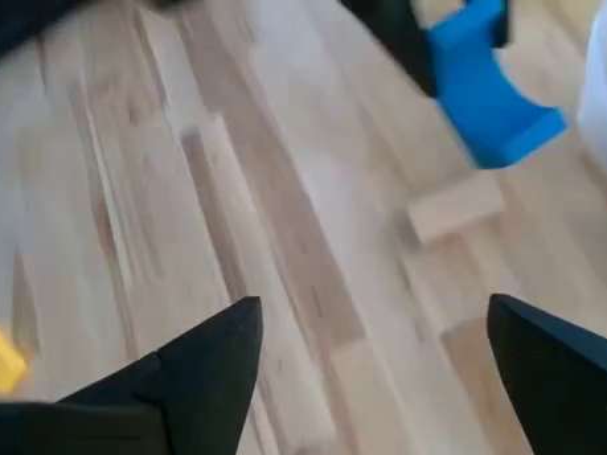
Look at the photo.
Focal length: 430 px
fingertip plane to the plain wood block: 18.2 centimetres.
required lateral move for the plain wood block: Right.
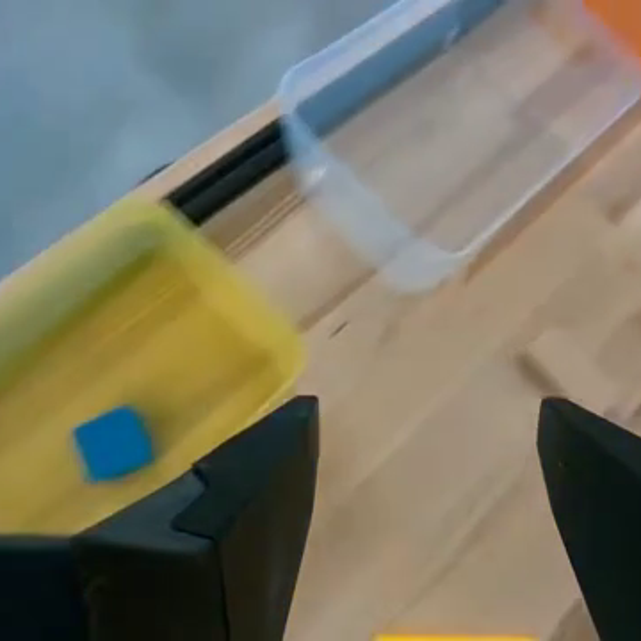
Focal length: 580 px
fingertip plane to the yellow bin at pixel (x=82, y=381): 19.4 centimetres.
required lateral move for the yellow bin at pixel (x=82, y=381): Left.
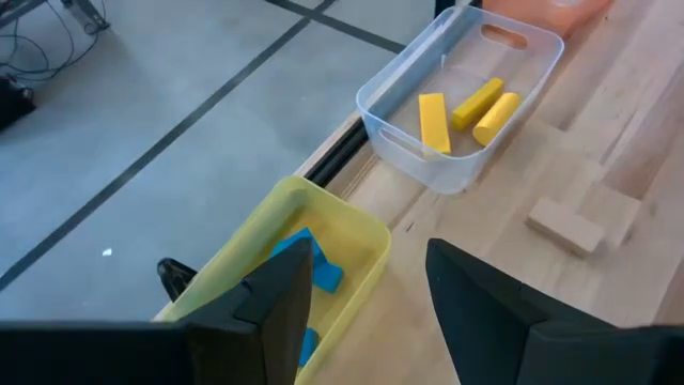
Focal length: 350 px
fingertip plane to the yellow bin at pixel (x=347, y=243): 22.9 centimetres.
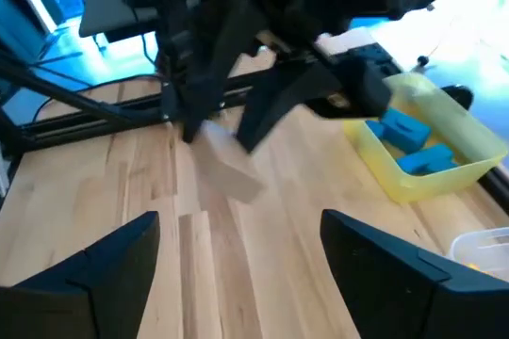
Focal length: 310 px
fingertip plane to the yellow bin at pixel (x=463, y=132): 30.6 centimetres.
